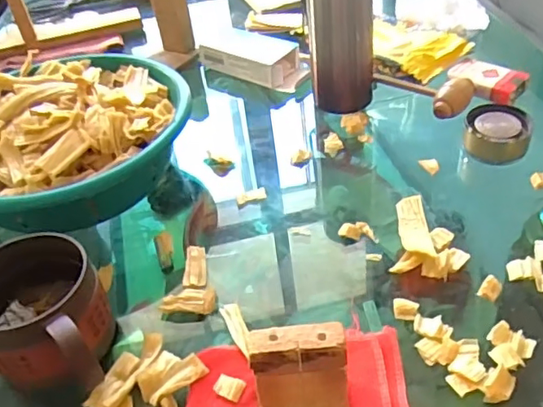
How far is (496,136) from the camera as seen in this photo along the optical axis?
583 mm

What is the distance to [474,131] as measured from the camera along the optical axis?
23.27 inches

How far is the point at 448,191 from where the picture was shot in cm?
99.1

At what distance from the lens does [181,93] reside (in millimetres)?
606

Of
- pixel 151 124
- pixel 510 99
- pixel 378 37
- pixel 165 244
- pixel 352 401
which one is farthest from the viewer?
pixel 165 244

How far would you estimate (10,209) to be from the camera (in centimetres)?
48.2

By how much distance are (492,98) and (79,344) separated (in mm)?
521

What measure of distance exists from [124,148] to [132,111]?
60 mm

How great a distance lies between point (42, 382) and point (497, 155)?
1.532 feet

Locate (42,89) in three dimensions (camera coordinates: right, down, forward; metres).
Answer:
(-0.244, -0.122, 0.621)

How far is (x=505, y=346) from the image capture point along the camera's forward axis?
1.364ft

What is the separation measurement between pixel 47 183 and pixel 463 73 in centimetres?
48.8

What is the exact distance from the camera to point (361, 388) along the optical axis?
1.325 feet

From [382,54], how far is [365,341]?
1.384ft

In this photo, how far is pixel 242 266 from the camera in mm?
869

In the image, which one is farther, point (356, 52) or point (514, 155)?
point (356, 52)

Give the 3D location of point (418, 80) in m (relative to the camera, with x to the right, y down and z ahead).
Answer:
(0.178, -0.150, 0.686)

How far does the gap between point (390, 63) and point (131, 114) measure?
0.32 m

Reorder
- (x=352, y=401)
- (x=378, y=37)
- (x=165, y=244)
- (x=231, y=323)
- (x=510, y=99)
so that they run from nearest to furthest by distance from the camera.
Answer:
(x=352, y=401) → (x=231, y=323) → (x=510, y=99) → (x=378, y=37) → (x=165, y=244)

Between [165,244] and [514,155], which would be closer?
[514,155]

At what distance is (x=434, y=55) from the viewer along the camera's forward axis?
2.333ft

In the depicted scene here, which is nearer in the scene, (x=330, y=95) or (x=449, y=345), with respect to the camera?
(x=449, y=345)

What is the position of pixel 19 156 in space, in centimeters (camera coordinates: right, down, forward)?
(-23.8, -4.4, 54.8)
